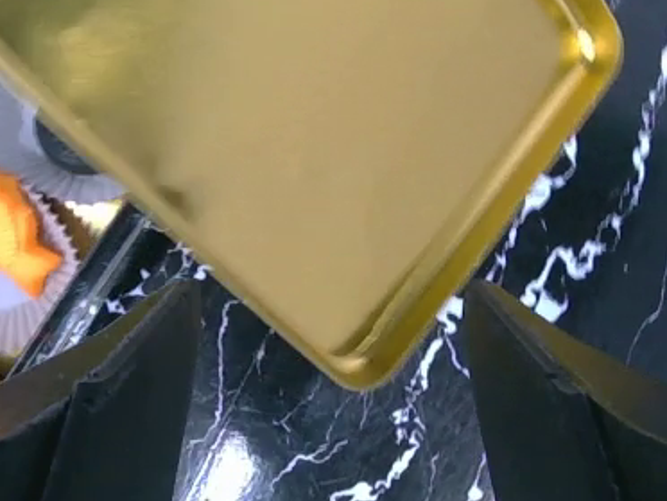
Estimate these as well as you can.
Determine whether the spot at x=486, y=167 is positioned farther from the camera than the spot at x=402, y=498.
No
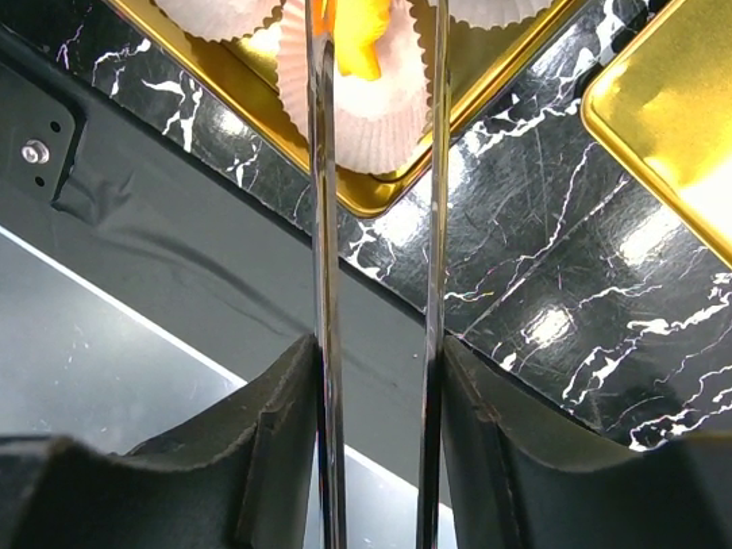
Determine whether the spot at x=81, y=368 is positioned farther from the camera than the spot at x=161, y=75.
Yes
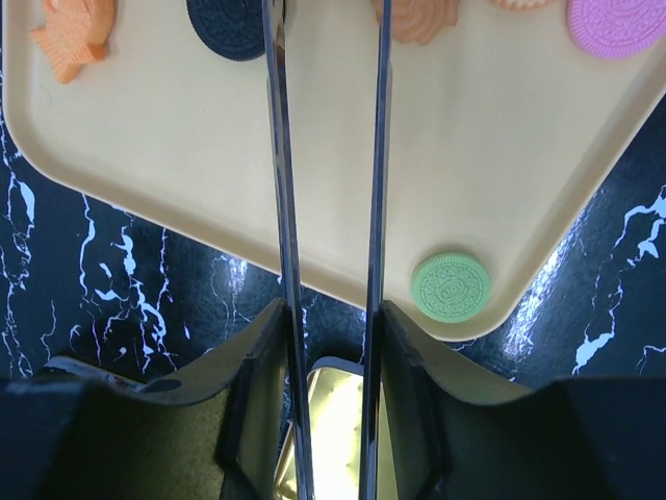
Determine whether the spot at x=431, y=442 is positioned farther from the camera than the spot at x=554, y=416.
Yes
